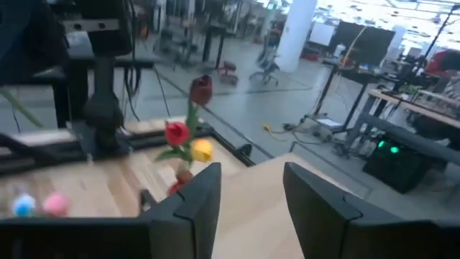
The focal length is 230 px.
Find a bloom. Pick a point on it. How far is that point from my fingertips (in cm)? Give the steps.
Where the fingertips would meet: pixel (253, 170), depth ≈ 10.9 cm
Bloom: pixel (177, 132), depth ≈ 31.9 cm
Ahead = object depth − fingertip depth = 31.9 − 10.9 = 21.0 cm
Right of the fingertips ≈ -8.2 cm
Down from the fingertips ≈ -1.7 cm
Total distance = √(ahead² + right² + down²) = √(21.0² + (-8.2)² + (-1.7)²) = 22.6 cm
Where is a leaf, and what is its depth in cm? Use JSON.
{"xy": [169, 154], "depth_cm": 38.2}
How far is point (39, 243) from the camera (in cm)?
3.6
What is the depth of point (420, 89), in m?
2.500
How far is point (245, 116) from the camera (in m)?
3.369
